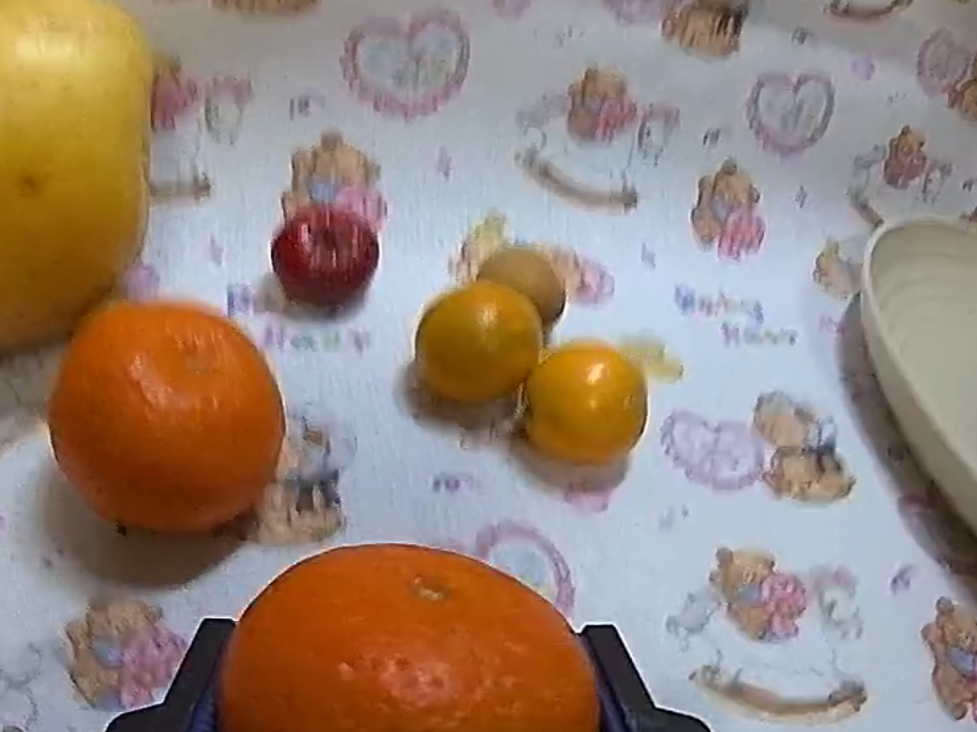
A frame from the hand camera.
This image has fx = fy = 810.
> Which side of the small red fruit at [323, 258] would I tap, left or right as seen in the image, to move it closer to the small brownish fruit at [524, 279]?
left
> Which side edge of the image does the small brownish fruit at [524, 279] manage to be nearer to than the small red fruit at [323, 258], left or right?
right
